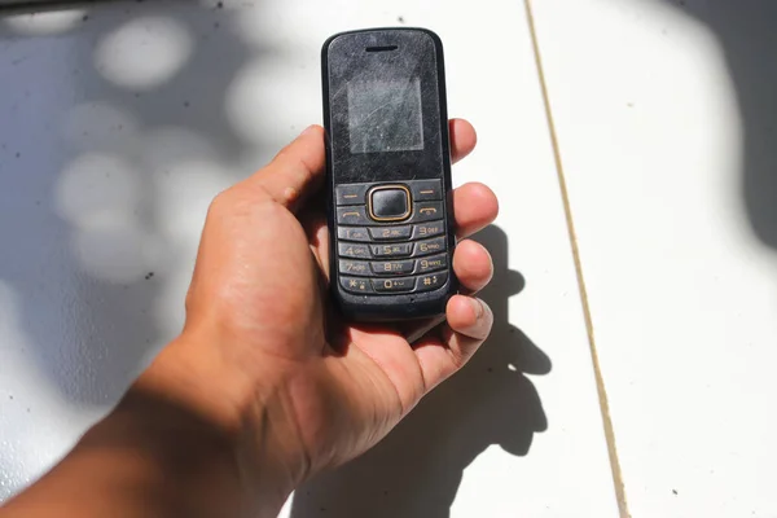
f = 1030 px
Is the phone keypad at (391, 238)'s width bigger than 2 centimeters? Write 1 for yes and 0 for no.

1

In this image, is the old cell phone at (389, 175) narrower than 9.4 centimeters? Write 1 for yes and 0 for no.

1

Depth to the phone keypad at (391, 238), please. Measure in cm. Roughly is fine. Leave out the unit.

38

